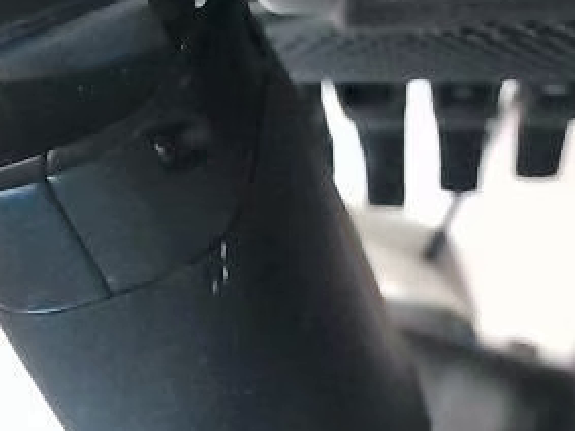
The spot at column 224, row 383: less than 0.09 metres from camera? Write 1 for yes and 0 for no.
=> 1
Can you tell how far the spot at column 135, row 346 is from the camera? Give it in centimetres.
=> Estimated at 6.3 centimetres.
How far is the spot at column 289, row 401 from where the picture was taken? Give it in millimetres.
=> It's 67 millimetres away.
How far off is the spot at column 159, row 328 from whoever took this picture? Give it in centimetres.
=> The camera is 6.2 centimetres from the spot at column 159, row 328.
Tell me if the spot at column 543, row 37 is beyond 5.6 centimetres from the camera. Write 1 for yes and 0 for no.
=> 1
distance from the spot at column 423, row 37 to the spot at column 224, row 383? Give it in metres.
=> About 0.045 metres apart.
